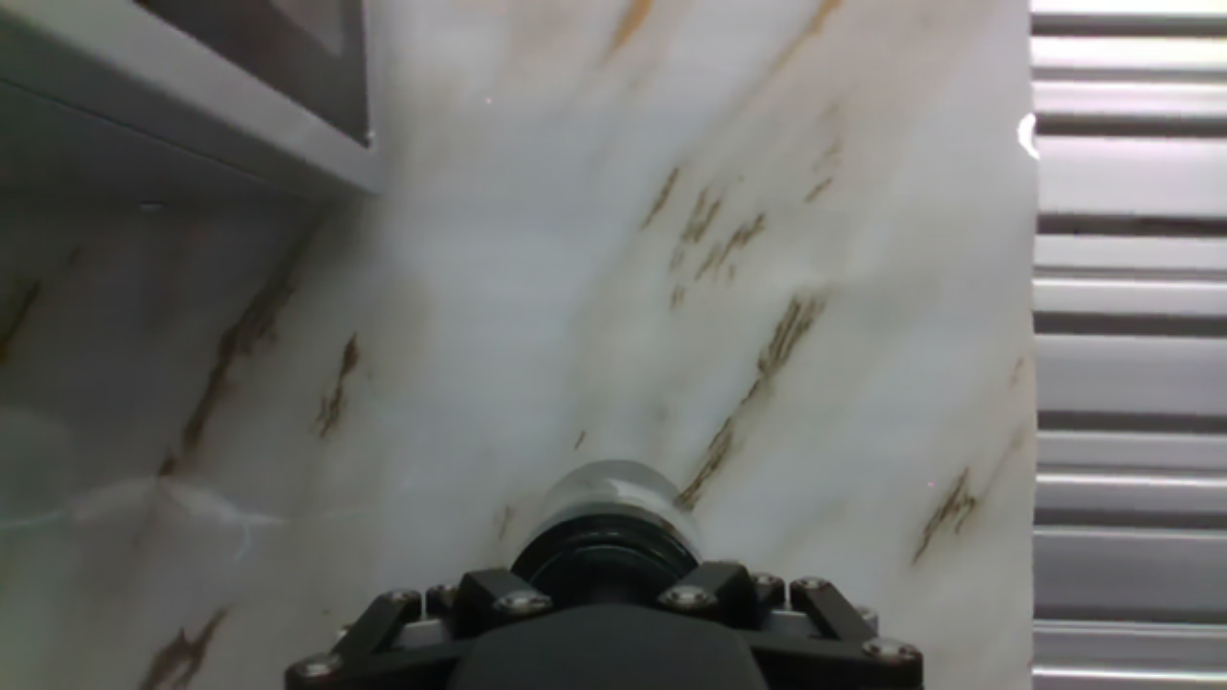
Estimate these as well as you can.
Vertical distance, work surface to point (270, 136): 125 mm
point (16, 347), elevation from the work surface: 0 mm
